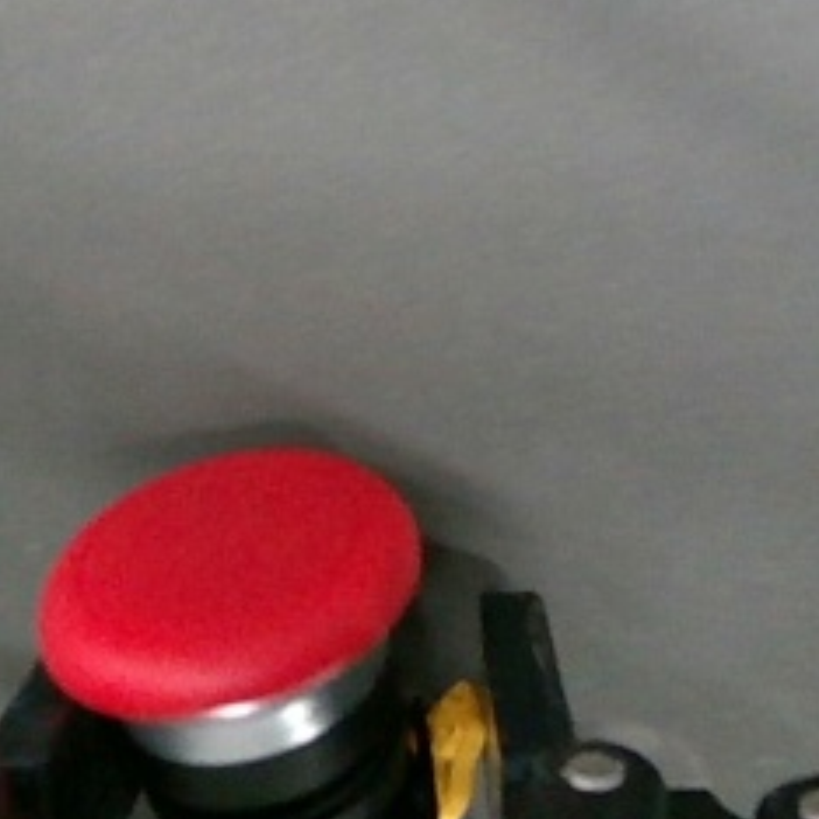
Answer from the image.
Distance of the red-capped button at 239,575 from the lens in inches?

It's roughly 5.2 in from the lens.

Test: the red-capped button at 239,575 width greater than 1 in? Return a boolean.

True

